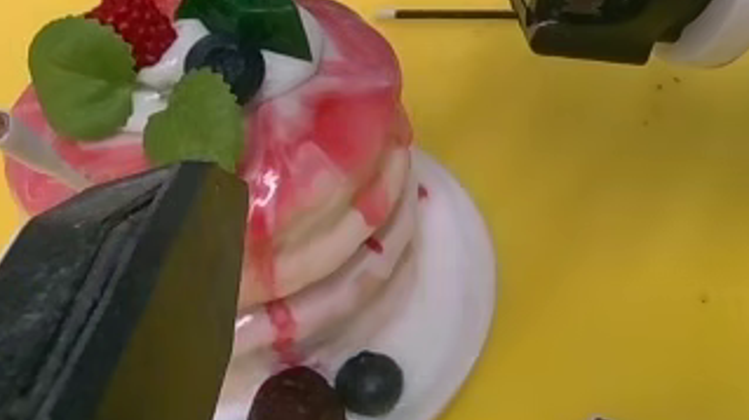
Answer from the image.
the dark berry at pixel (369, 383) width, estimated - 14 mm
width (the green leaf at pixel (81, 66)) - 21 mm
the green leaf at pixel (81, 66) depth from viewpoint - 175 mm
